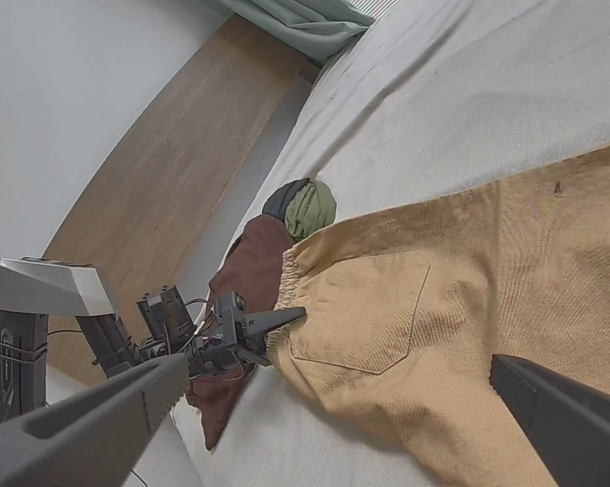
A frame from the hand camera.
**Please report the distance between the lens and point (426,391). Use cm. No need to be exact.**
~21cm.

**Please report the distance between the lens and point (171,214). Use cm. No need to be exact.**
~101cm.

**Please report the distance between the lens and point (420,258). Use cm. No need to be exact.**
~30cm.

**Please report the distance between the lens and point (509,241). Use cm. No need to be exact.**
~22cm.

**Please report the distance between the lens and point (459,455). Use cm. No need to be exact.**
~16cm.

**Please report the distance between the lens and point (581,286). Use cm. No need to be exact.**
~16cm.

